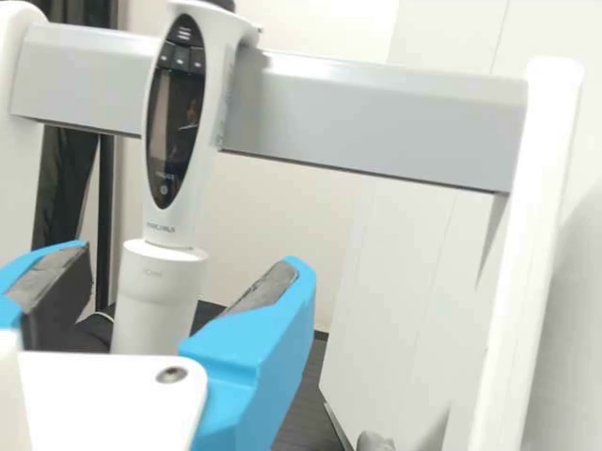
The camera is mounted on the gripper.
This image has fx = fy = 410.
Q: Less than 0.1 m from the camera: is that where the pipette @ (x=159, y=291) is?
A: No.
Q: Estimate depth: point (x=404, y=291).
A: Maybe 35 cm.
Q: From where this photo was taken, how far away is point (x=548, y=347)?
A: 23 cm or so.
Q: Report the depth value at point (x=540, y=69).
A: Maybe 18 cm.
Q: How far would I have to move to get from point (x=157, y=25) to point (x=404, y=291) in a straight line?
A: Close to 90 cm.
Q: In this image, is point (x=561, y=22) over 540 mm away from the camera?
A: No.
